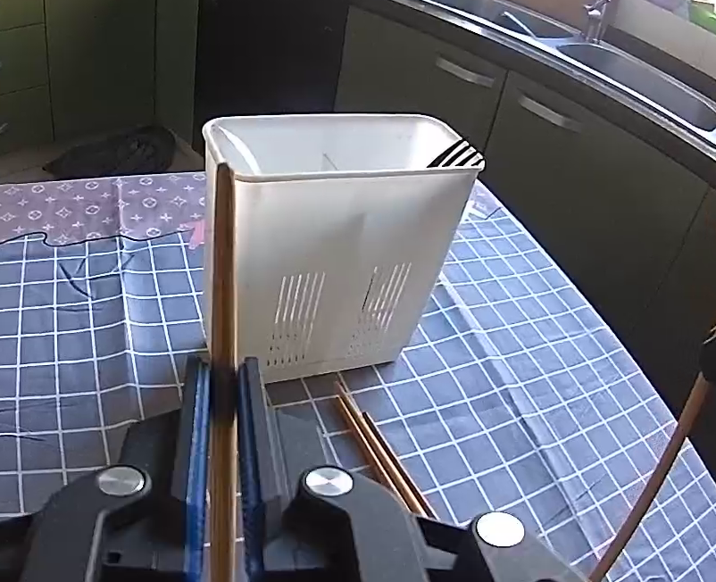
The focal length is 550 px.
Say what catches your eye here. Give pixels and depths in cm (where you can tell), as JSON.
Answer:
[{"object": "dark fork", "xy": [455, 153], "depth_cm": 29.8}, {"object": "white slotted utensil holder", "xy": [335, 245], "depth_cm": 27.8}, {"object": "wooden chopstick", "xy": [221, 281]}]

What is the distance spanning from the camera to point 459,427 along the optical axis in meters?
0.356

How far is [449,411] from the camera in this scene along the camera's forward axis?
0.363 meters

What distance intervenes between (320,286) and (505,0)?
129.3cm

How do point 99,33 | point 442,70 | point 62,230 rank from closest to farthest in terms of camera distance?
point 62,230 → point 442,70 → point 99,33

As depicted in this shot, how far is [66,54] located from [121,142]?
423 millimetres

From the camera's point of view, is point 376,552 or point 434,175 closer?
point 376,552

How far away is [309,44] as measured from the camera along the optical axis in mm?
1200

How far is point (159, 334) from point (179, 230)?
0.120 m

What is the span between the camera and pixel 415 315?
1.161 feet

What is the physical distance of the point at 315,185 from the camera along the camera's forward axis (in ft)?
0.805

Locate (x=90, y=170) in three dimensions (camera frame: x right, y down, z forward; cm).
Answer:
(-89.7, -40.6, 167.2)

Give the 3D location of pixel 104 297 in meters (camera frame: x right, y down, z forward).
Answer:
(-0.181, 0.007, 0.366)

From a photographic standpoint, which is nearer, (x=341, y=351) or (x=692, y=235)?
(x=341, y=351)

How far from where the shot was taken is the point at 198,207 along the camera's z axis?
472mm

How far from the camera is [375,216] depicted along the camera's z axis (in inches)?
10.85

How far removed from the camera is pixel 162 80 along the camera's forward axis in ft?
5.796

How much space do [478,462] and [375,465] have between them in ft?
0.230
